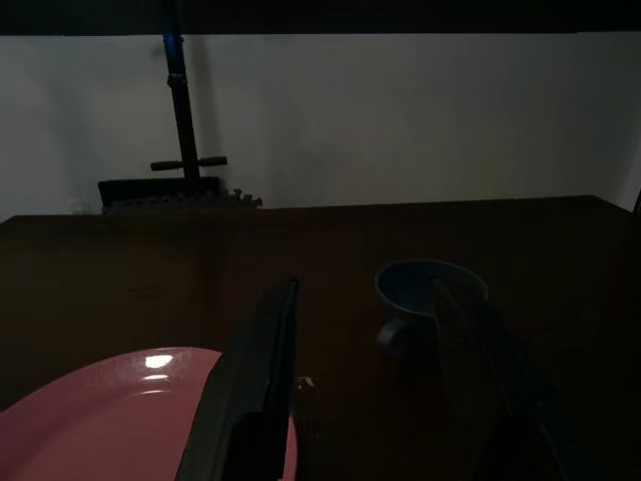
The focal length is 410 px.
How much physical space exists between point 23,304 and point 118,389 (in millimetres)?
215

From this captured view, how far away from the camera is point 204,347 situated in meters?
0.332

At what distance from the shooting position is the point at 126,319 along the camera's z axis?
1.242ft

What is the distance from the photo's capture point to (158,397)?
27.4cm

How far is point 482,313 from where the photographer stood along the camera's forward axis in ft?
0.278

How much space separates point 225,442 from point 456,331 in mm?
53

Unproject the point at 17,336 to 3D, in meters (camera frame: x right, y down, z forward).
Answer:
(-0.280, 0.094, 0.355)

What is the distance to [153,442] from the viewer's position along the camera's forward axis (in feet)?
0.804

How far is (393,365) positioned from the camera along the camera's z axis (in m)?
0.311

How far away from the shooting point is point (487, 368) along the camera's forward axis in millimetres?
72

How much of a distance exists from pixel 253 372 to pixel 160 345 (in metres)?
0.304

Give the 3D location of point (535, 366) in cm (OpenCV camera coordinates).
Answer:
(3.8, 2.4, 7.2)

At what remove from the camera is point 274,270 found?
46.3 centimetres

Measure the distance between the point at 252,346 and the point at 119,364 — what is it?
26.4 cm

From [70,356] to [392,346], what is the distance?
26.5cm

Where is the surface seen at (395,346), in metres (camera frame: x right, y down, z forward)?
(0.053, 0.086, 0.301)

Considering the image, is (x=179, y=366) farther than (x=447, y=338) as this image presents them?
Yes

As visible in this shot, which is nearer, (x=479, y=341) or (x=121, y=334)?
(x=479, y=341)

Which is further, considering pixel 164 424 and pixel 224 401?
pixel 164 424

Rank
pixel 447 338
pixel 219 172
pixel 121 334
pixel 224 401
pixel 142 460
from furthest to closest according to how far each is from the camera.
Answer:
pixel 219 172 → pixel 121 334 → pixel 142 460 → pixel 447 338 → pixel 224 401

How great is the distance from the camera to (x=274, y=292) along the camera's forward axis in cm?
9.2

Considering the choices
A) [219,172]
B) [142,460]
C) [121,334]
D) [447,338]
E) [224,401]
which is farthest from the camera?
[219,172]

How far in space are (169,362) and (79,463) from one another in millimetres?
80
